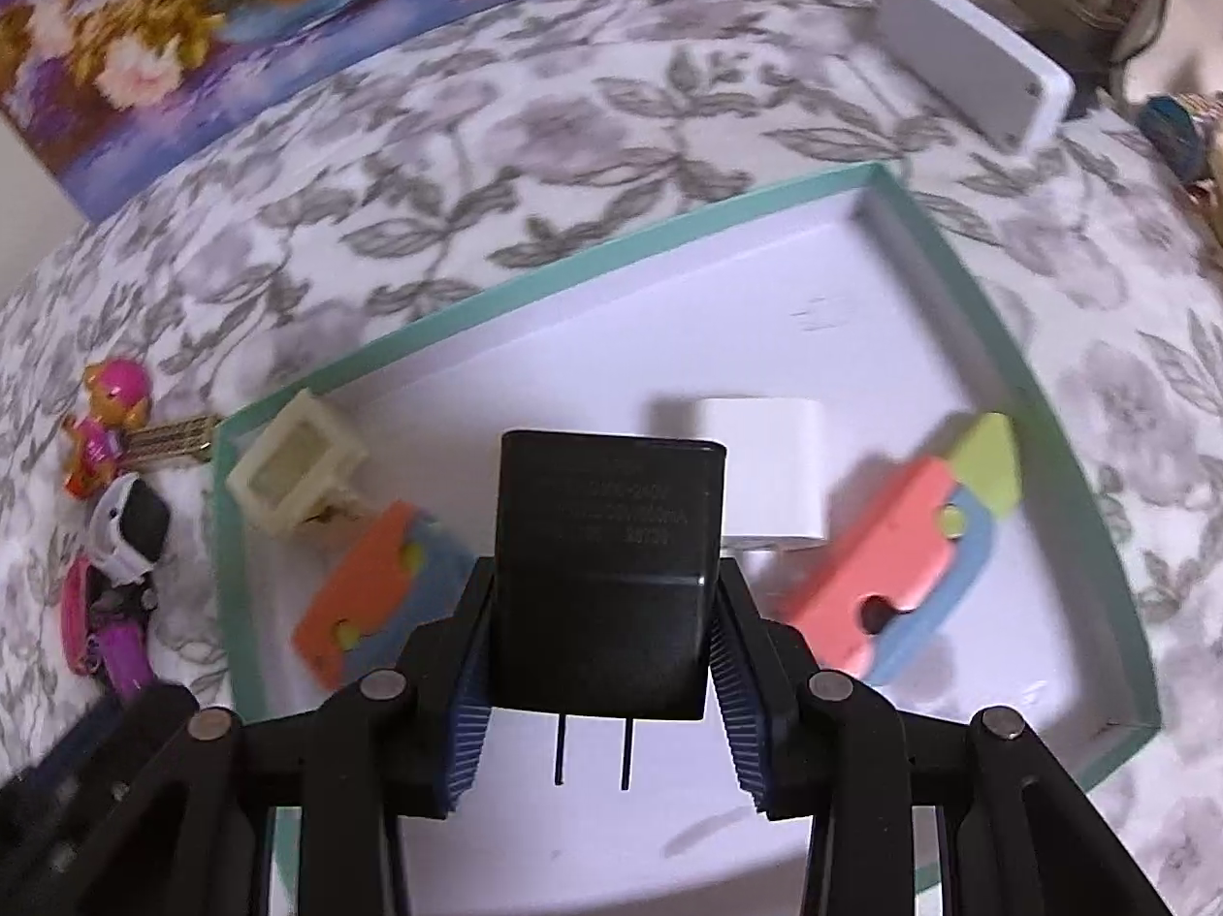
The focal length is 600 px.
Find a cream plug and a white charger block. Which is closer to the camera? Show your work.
Cream plug: at (295, 476), depth ≈ 19.9 cm
White charger block: at (768, 471), depth ≈ 16.4 cm
Compare the depths: 16.4 < 19.9
Closer to the camera: white charger block
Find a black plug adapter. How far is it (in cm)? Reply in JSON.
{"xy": [603, 568], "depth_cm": 9.8}
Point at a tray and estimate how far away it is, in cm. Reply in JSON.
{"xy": [1015, 374], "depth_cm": 16.1}
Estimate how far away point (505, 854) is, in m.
0.158
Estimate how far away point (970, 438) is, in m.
0.165
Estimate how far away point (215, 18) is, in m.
0.291
